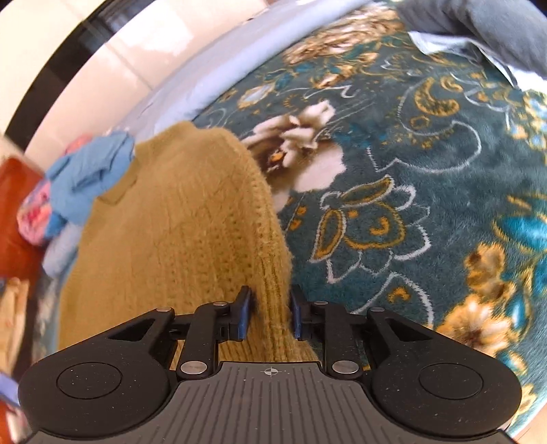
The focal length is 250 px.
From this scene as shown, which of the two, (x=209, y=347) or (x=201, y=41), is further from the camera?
(x=201, y=41)

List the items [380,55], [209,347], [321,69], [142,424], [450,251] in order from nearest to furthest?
[142,424] → [209,347] → [450,251] → [380,55] → [321,69]

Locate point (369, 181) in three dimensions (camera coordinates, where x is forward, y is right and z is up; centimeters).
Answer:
(16.7, 6.9, 3.7)

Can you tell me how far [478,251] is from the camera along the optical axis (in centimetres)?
10.6

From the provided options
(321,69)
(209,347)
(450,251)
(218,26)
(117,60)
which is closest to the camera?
(209,347)

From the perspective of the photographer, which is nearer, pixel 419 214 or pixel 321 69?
pixel 419 214

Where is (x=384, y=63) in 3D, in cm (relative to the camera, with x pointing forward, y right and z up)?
(23.3, 13.4, 20.5)

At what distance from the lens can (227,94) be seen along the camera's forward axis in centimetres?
44.5

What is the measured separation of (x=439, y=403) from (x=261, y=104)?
372mm

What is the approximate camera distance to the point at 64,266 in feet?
1.768

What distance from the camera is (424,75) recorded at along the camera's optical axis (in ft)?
0.612

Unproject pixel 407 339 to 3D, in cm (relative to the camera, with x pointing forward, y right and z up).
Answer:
(7.2, 4.5, -3.5)

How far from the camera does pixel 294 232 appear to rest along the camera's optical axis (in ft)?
0.602

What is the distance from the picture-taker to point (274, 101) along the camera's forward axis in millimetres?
312

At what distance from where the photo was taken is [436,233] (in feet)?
0.413

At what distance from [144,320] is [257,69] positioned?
520mm

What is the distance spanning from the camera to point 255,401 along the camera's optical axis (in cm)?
4.7

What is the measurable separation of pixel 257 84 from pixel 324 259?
0.371m

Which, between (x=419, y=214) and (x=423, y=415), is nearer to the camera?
(x=423, y=415)

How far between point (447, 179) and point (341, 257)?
0.292ft

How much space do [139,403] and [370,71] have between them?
0.332 m

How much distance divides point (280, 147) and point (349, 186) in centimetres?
10.0

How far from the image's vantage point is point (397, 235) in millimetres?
139
